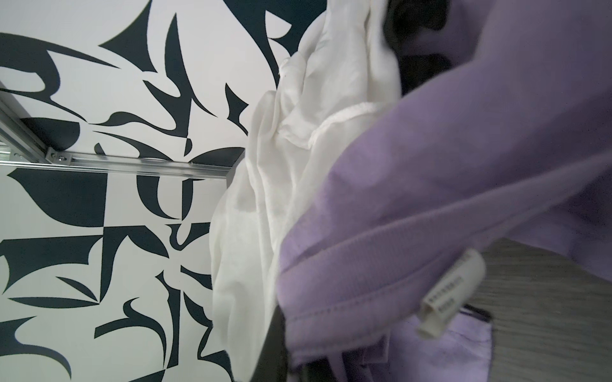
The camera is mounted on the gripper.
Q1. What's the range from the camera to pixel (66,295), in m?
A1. approximately 0.461 m

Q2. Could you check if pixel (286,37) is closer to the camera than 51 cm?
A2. yes

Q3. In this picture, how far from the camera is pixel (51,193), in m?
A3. approximately 0.489 m

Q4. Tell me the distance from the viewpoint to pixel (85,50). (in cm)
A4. approximately 28.0 cm

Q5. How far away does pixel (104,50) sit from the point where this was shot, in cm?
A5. approximately 28.4 cm

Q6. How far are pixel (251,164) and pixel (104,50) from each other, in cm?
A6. approximately 26.8 cm

